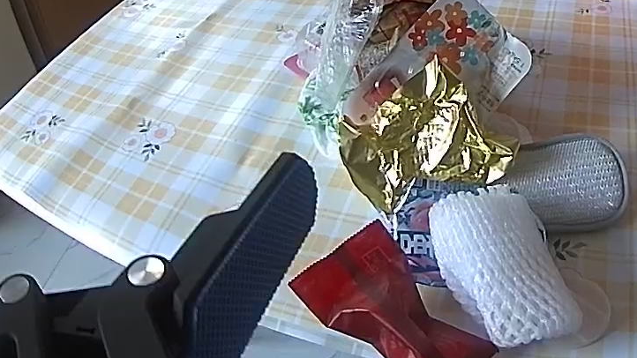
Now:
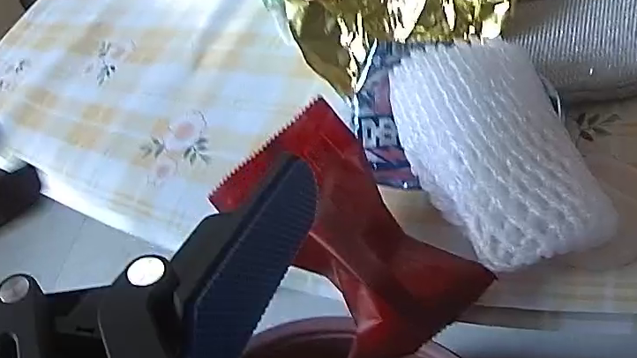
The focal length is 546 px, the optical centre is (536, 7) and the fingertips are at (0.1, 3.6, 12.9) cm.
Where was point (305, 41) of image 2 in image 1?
[352, 166]
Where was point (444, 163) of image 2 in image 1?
[471, 276]
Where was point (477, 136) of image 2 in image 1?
[495, 261]
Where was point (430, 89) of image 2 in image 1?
[463, 226]
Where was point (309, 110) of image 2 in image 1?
[366, 229]
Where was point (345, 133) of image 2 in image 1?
[392, 245]
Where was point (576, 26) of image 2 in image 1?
[558, 175]
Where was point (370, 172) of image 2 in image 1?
[409, 273]
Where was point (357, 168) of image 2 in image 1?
[402, 271]
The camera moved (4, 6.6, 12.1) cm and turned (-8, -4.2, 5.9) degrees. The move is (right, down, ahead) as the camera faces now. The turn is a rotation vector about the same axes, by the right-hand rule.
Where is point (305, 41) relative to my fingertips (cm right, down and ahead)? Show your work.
Match in image 1: (352, 166)
Lens distortion: large, but it mostly cancels out here
With the camera's turn undone = (352, 166) rotated by (8, 4.2, -5.9) degrees = (413, 99)
Disparity in x = 413 − 305 = 108 px
Pixels from centre = 413 − 536 = -123 px
Depth = (focal length × move right − pixels from centre × move ahead) ÷ disparity = (546 × 4 − (-123) × 12.1) ÷ 108 = (2184 − (-1488.3)) ÷ 108 = 3672.3 ÷ 108 = 34.0 cm
Right of the camera ≈ -15.4 cm
Down from the camera ≈ 2.3 cm
Offset = (right, down, depth) − fingertips = (-15.4, 2.3, 34.0) − (0.1, 3.6, 12.9) = (-15.5, -1.3, 21.1) cm
Between the fingers? no
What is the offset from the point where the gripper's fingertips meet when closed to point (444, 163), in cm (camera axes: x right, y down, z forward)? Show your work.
Match in image 1: (471, 276)
Lens distortion: large, but it mostly cancels out here
With the camera's turn undone = (471, 276) rotated by (8, 4.2, -5.9) degrees = (536, 189)
Disparity in x = 536 − 444 = 92 px
Pixels from centre = 536 − 536 = 0 px
Depth = (focal length × move right − pixels from centre × move ahead) ÷ disparity = (546 × 4 − 0 × 12.1) ÷ 92 = (2184 − 0) ÷ 92 = 2184 ÷ 92 = 23.7 cm
Right of the camera ≈ -4.2 cm
Down from the camera ≈ 7.1 cm
Offset = (right, down, depth) − fingertips = (-4.2, 7.1, 23.7) − (0.1, 3.6, 12.9) = (-4.3, 3.5, 10.8) cm
Between the fingers? no
